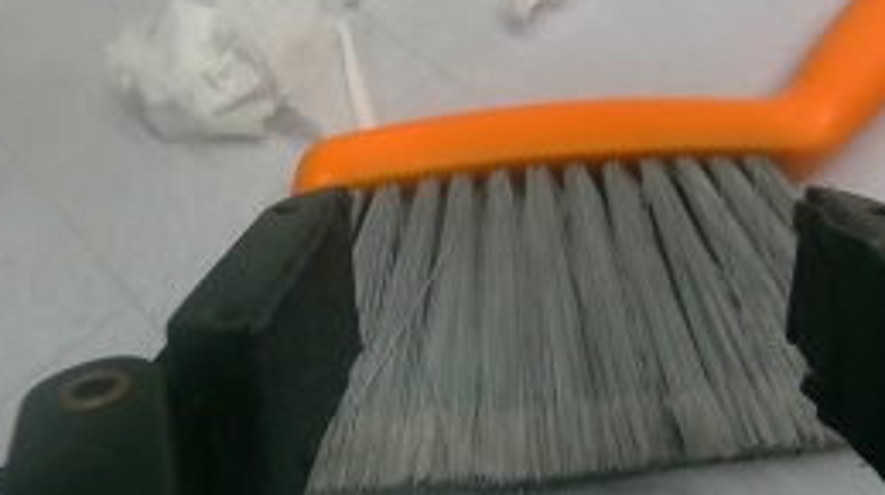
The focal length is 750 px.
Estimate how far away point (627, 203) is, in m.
0.157
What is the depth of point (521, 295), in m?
0.147
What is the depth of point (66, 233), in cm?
16.8
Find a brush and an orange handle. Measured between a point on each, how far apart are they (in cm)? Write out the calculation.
Brush: pixel (575, 240), depth ≈ 15.2 cm
Orange handle: pixel (794, 128), depth ≈ 16.5 cm
Gap across the image ≈ 5.6 cm
Depth gap = 16.5 - 15.2 = 1.3 cm
Straight-line distance = √(gap across the image² + depth gap²) = √(5.6² + 1.3²) = 5.7 cm
